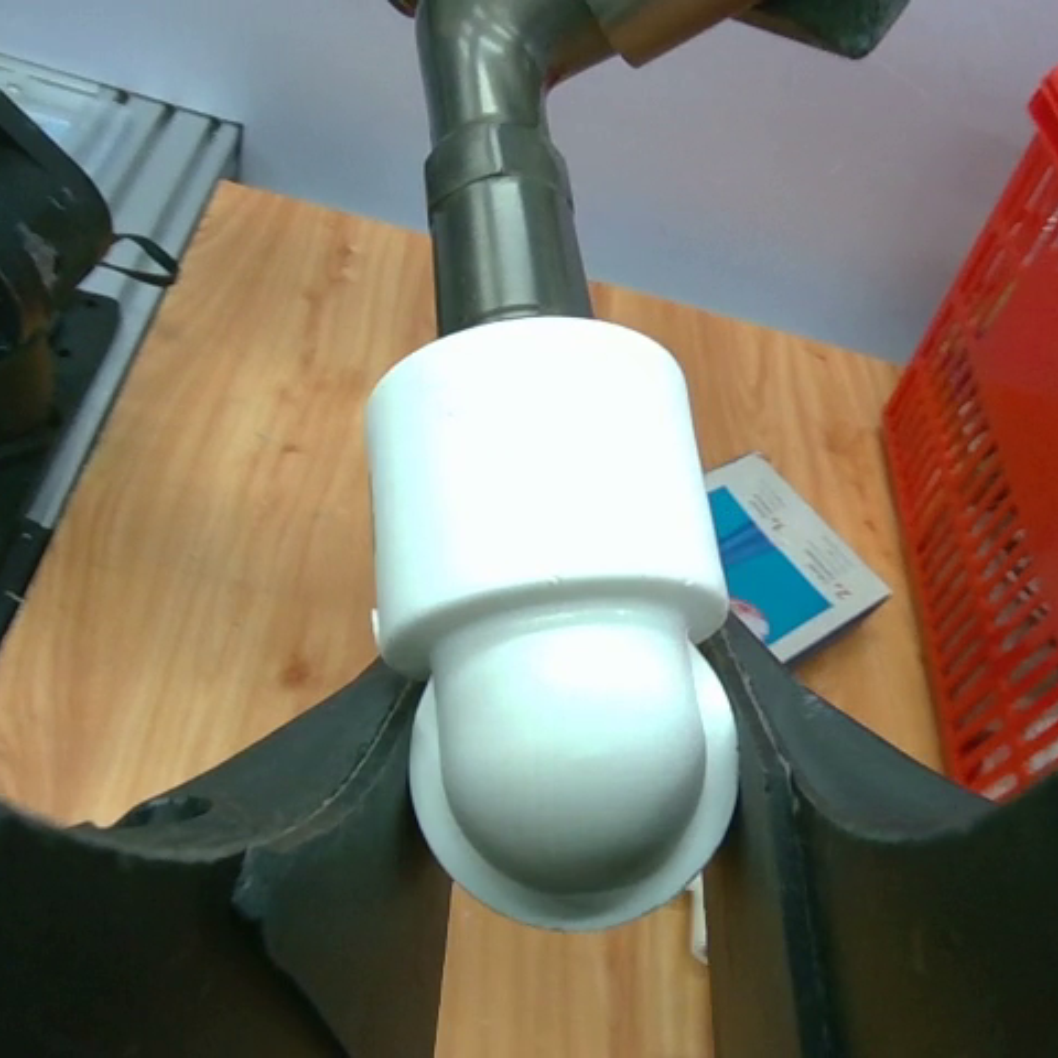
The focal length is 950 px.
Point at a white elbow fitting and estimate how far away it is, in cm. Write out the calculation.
Pixel: (545, 549)
Edges: (533, 318), (572, 929)
Span in pixels = √((572 - 533)² + (929 - 318)²) = 612 px
Physical span ≈ 6.5 cm
Distance = focal length · physical span / span in pixels = 950 · 6.5 / 612 = 10.1 cm
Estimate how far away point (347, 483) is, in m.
0.484
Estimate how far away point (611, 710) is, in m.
0.090
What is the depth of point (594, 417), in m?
0.101
